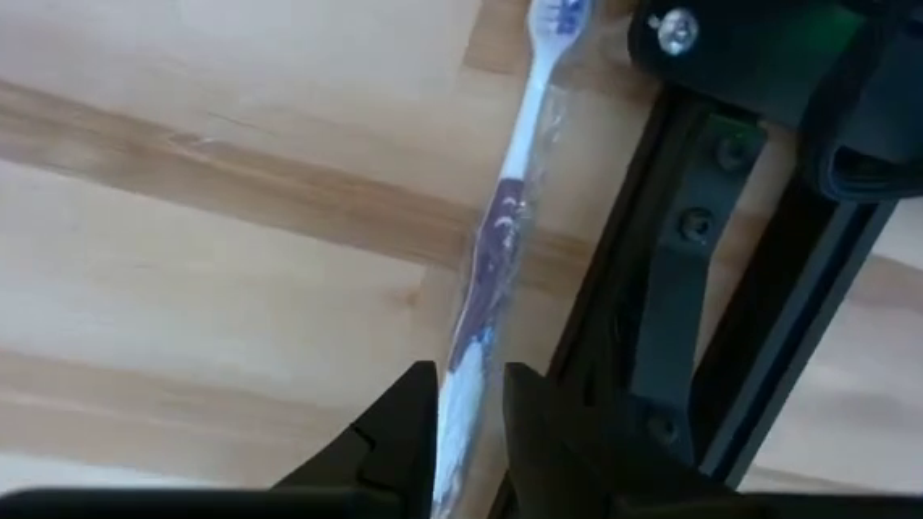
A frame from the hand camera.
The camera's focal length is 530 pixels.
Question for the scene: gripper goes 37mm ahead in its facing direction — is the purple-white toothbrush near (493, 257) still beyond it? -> Yes
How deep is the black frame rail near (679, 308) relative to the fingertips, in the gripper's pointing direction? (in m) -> I'd say 0.034m.
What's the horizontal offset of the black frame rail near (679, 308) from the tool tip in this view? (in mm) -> 59mm right to line up with the black frame rail near (679, 308).
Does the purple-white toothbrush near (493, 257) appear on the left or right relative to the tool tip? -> Looks like right.
